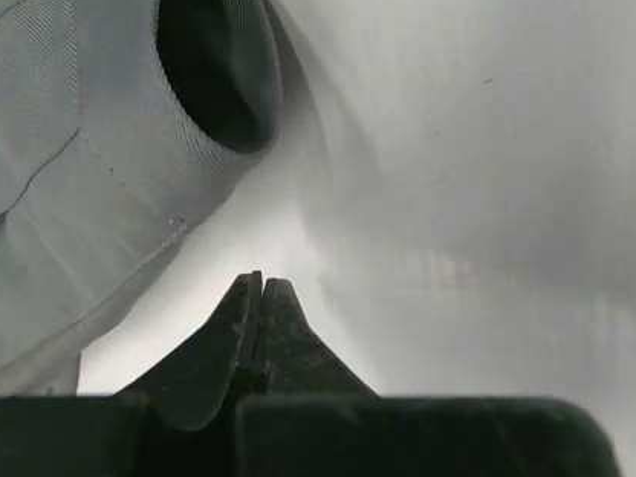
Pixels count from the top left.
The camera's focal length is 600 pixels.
Of the spot at pixel <566, 387> and the spot at pixel <318, 390>, which lies nearer to the camera? spot at pixel <318, 390>
What is the Euclidean distance between the spot at pixel <318, 390> and the spot at pixel <442, 282>, in cm? Number only. 8.3
Work out how far the spot at pixel <135, 153> is from the camera's viewpoint. Report lengths in cm. Number only. 15.0
Camera distance of the spot at pixel <515, 26>, in cm? Number only. 12.0
Find the depth of the spot at pixel <132, 176>. Report lengths in cm. Number only. 15.4
Checking: how far is the spot at pixel <442, 282> from my camera right now, in cm? Number only. 15.5
